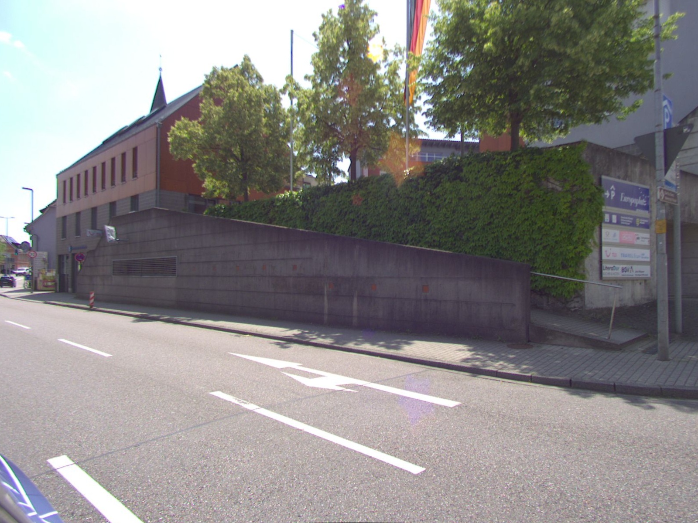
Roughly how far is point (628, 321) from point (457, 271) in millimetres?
4054

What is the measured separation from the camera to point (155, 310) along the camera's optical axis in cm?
1857

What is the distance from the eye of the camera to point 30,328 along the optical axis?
12707 millimetres

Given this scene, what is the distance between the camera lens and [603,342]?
733 cm

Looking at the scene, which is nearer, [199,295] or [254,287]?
[254,287]

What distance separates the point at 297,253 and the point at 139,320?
6.93 metres

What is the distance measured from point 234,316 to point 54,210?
37.7 meters

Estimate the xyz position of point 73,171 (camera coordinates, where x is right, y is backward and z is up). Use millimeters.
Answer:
(-21197, -33956, 6732)

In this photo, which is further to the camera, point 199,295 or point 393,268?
point 199,295

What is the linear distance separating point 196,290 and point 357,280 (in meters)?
8.14

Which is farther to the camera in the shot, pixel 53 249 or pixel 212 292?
pixel 53 249

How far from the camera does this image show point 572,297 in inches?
377

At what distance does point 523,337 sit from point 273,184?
14055mm

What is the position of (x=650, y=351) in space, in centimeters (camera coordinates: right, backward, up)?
(513, -731, -149)

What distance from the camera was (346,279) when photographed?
446 inches

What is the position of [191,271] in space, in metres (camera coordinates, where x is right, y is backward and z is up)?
(-6.06, -16.96, -0.37)

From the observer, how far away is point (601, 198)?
962cm

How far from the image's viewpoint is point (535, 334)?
26.4ft

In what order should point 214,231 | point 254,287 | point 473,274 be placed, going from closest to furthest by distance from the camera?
point 473,274 < point 254,287 < point 214,231

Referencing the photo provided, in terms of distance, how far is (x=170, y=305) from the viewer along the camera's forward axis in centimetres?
1800

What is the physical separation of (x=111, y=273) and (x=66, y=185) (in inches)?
715

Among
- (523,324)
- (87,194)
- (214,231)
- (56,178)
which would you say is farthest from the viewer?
(56,178)

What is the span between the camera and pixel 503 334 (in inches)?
331
